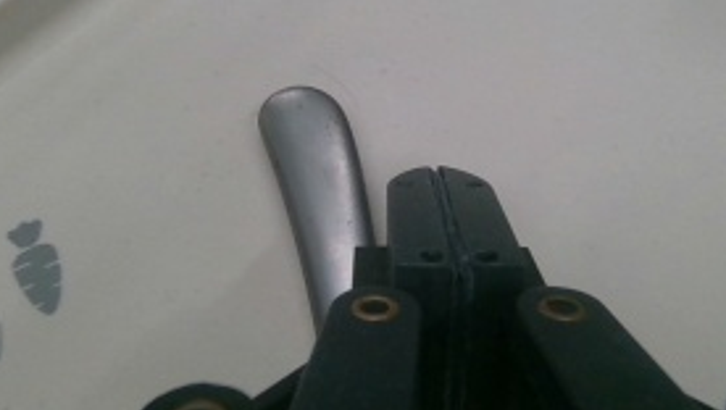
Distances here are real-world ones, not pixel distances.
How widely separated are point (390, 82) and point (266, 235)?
45 millimetres

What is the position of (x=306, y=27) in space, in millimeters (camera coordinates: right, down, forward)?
(-13, -43, 136)

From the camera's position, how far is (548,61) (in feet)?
0.44

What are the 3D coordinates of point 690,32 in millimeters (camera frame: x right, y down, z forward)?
(81, -43, 137)

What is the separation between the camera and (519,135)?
0.12 meters

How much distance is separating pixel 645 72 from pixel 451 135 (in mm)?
51

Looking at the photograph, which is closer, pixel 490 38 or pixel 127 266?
pixel 127 266

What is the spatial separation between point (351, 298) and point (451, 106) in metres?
0.07

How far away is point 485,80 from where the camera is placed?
130 mm

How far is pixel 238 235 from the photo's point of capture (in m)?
0.11

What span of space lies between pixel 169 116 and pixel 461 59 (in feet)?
0.22

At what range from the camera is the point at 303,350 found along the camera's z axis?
0.344ft

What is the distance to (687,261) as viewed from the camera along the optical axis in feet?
0.37

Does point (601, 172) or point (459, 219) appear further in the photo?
point (601, 172)

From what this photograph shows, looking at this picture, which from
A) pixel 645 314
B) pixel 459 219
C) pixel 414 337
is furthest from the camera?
pixel 645 314

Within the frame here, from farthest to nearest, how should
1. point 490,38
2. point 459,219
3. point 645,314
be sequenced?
1. point 490,38
2. point 645,314
3. point 459,219

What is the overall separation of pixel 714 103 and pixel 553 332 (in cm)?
9.4

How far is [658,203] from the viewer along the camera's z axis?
0.12 m

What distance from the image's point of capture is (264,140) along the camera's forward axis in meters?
0.12

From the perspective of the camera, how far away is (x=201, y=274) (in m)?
0.11

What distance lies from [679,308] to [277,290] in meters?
0.08

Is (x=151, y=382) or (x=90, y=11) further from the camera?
(x=90, y=11)

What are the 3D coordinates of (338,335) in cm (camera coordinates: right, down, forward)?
(-0.3, 1.5, 6.7)
